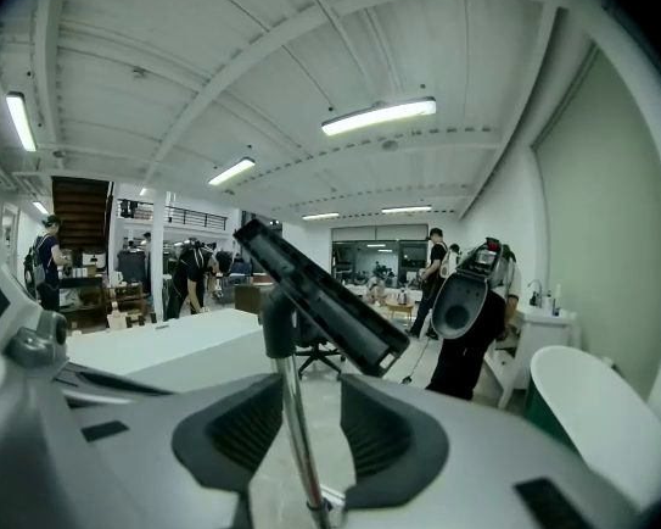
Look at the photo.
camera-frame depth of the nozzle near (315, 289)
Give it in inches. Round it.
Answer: 8
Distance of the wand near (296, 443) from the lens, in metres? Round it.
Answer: 0.19
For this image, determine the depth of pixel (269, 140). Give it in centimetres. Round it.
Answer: 241
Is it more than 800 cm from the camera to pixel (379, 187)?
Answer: No.
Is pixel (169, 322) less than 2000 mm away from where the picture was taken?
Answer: Yes.
